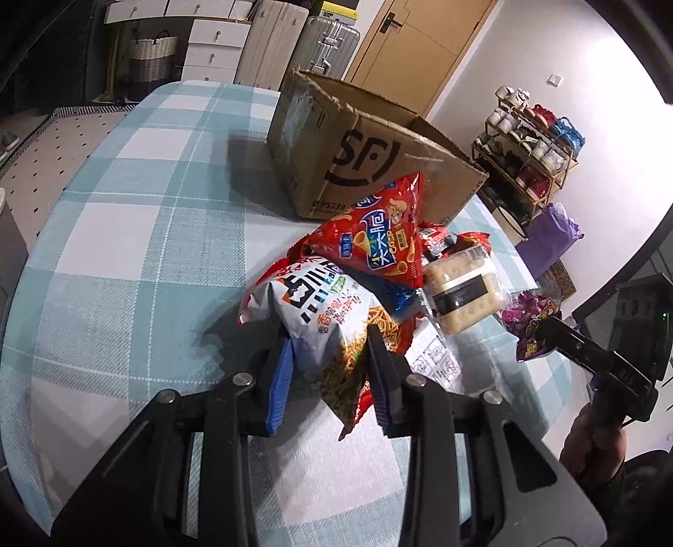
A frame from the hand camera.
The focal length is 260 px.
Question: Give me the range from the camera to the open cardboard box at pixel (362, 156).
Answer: 0.194 meters.

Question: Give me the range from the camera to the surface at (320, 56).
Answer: 1.223 meters.

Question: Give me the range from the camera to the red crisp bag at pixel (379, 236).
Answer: 0.138 meters.

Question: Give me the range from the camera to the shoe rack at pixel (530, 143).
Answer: 1.174 meters.

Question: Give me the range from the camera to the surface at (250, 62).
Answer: 1.175 meters.

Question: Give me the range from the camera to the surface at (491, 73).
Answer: 1.609 meters.

